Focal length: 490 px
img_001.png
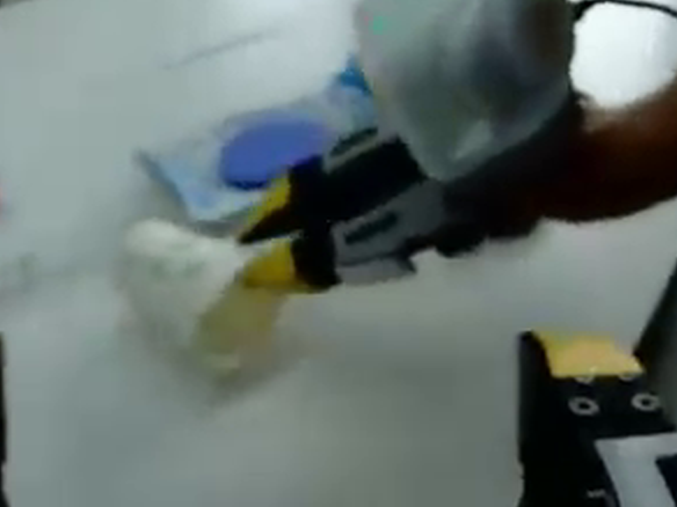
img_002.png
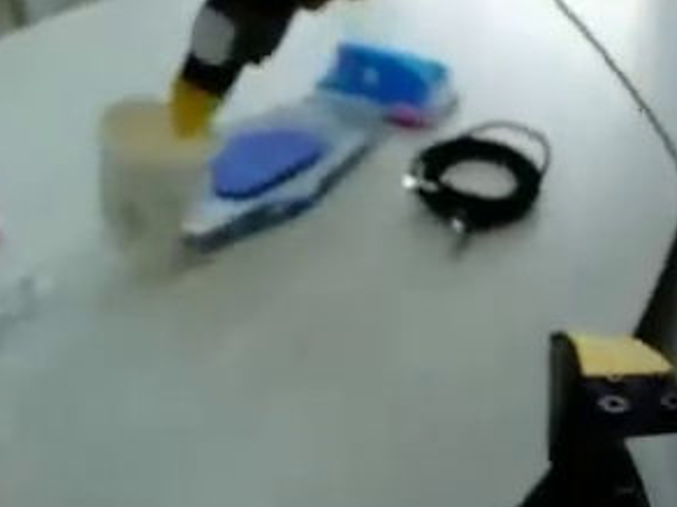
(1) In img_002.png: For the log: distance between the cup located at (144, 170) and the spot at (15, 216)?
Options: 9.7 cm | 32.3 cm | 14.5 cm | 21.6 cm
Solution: 21.6 cm
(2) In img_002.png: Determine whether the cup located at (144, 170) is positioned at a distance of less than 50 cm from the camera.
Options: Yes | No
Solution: Yes
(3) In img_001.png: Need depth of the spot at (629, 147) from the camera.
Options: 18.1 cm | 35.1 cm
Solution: 18.1 cm
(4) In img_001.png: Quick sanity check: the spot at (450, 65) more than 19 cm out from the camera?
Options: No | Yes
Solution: No
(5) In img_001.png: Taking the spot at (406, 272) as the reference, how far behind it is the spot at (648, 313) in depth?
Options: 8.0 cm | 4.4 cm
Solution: 8.0 cm
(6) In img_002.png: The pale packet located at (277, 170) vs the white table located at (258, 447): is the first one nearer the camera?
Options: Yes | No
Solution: No
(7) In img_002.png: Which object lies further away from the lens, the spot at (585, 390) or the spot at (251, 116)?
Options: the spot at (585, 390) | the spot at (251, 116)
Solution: the spot at (251, 116)
